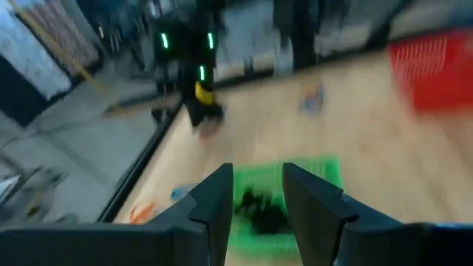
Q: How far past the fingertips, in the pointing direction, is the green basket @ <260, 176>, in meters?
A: 0.200
